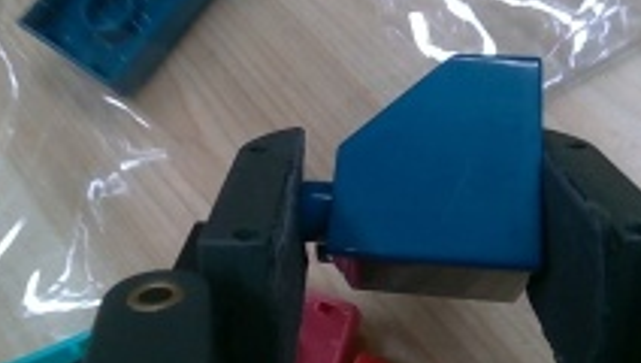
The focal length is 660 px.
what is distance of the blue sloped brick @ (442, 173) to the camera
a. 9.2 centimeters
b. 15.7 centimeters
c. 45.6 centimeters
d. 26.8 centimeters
a
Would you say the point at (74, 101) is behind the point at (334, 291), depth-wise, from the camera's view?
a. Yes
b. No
a
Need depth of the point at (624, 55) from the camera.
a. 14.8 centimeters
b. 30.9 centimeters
a
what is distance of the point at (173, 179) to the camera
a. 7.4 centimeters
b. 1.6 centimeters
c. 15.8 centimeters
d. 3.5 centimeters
c
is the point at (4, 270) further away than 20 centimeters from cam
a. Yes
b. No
b
